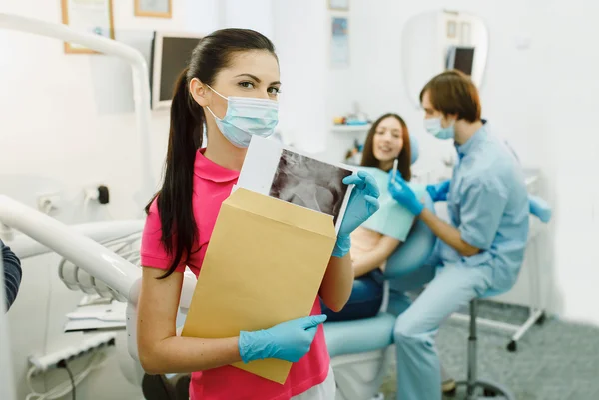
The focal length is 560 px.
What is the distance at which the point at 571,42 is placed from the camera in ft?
9.70

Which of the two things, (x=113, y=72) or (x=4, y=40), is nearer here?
(x=4, y=40)

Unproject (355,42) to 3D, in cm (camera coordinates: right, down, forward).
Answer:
(37, -102, 366)

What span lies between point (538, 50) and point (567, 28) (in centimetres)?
17

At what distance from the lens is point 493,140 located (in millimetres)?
2184

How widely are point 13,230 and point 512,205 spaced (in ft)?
5.88

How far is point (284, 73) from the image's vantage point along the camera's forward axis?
361cm

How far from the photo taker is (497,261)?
2.17 meters

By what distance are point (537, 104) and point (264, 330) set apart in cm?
264

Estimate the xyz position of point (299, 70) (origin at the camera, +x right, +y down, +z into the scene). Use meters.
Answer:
(0.00, -0.81, 3.54)

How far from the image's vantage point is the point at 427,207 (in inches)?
86.7

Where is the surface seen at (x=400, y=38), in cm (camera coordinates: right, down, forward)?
(63, -100, 349)

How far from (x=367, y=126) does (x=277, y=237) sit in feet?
8.84

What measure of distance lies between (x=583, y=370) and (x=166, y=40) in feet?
8.03

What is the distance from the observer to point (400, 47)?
351cm

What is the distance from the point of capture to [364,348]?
1883 mm

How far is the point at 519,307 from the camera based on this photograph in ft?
11.1

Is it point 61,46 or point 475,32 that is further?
point 475,32

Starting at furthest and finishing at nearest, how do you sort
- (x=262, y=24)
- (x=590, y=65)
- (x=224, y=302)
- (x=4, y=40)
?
(x=262, y=24), (x=590, y=65), (x=4, y=40), (x=224, y=302)

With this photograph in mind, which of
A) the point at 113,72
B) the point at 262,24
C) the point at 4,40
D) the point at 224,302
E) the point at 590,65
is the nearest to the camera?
the point at 224,302

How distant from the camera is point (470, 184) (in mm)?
2076

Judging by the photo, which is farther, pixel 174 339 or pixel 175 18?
pixel 175 18

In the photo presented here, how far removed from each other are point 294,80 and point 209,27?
29.5 inches
